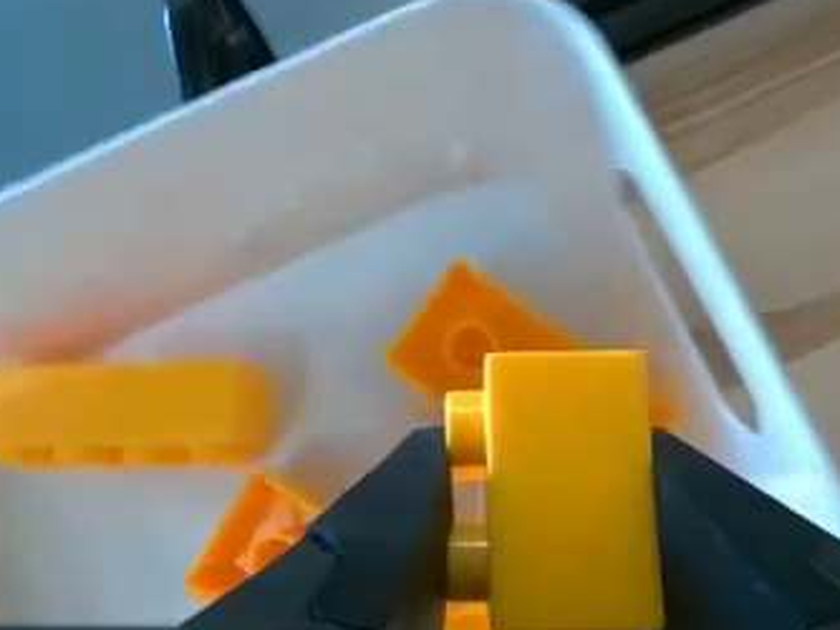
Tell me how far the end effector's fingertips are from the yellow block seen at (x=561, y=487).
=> Approximately 20 mm
